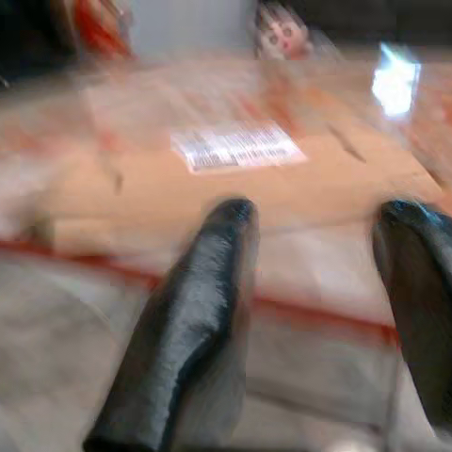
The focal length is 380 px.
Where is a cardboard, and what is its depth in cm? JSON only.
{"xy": [120, 202], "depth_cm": 26.6}
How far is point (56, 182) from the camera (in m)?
0.287
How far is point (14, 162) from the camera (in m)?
0.360
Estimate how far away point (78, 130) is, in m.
0.446
